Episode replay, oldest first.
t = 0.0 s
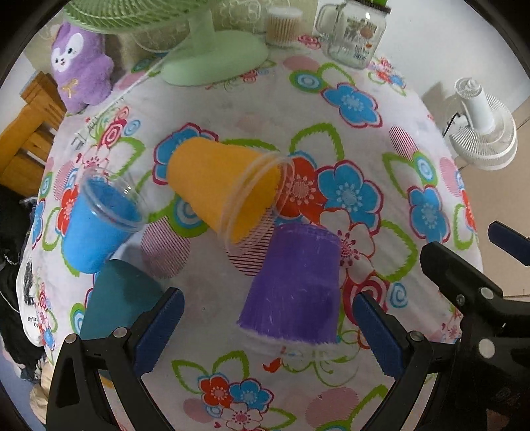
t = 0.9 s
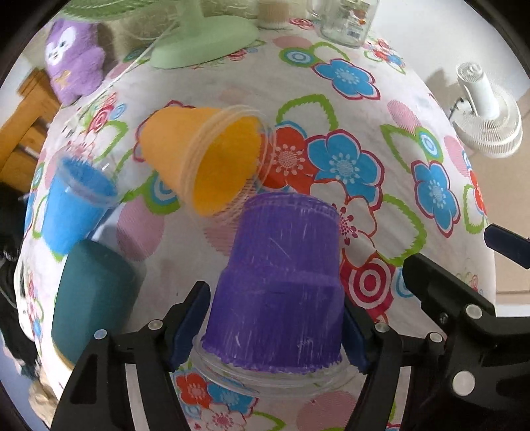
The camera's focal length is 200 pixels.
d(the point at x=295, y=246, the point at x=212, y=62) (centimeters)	26
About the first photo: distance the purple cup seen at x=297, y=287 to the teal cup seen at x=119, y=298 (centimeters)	12
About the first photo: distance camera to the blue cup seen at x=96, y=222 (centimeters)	11
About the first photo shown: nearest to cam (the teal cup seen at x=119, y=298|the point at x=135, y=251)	teal cup seen at x=119, y=298
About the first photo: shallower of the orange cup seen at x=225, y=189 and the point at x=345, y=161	orange cup seen at x=225, y=189
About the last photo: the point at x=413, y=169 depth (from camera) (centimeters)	16
